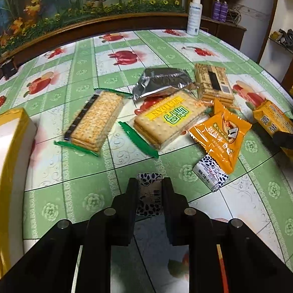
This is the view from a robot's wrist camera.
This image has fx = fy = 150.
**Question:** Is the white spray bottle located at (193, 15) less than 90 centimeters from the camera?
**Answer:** Yes.

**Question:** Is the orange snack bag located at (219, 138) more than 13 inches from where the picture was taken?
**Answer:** No.

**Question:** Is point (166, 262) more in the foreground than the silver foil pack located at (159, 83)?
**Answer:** Yes.

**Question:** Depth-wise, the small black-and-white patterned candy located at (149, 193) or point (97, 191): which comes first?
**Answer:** The nearer one is the small black-and-white patterned candy located at (149, 193).

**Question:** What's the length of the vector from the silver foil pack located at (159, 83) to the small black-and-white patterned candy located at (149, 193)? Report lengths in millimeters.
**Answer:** Around 153 millimeters, point to point.

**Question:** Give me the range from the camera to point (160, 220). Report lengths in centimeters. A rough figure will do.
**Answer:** Maybe 13 centimeters.

